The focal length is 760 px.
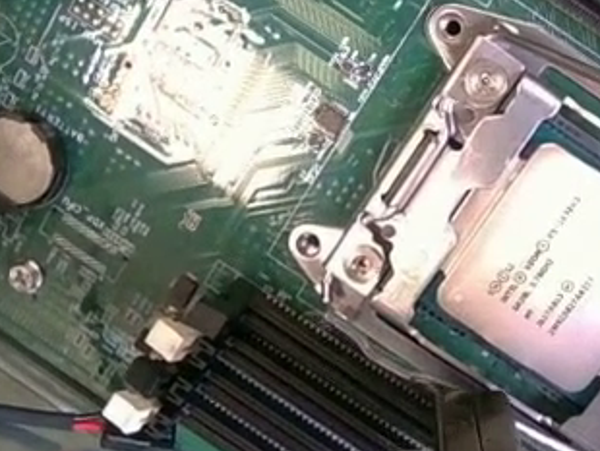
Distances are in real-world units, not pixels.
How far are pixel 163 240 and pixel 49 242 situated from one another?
0.094 ft

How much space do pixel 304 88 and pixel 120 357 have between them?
0.079m

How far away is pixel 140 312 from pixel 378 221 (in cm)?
6.3

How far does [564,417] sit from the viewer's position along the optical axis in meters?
0.160

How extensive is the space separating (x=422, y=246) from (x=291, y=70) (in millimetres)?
47

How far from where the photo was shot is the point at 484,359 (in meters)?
0.164

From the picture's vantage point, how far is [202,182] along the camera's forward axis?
176mm

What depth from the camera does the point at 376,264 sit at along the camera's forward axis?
0.529 ft

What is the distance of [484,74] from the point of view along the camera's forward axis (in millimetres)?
149

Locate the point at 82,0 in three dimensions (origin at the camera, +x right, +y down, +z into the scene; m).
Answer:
(-0.047, -0.049, 0.174)

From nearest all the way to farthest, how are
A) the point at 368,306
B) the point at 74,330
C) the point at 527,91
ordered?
the point at 527,91, the point at 368,306, the point at 74,330

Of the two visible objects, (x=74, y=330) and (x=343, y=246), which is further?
(x=74, y=330)

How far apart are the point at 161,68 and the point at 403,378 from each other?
0.088m

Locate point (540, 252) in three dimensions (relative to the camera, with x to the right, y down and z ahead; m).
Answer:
(0.049, 0.006, 0.151)

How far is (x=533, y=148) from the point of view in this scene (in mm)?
149

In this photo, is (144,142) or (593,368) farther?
(144,142)

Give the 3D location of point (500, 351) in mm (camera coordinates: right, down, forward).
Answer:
(43, 27, 160)

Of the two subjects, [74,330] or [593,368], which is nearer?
[593,368]

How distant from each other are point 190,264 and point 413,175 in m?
0.057

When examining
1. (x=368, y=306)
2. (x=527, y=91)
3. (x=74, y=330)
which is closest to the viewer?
(x=527, y=91)

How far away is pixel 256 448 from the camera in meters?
0.181

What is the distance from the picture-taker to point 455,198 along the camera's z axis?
0.506 feet

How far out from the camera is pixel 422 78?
0.517ft
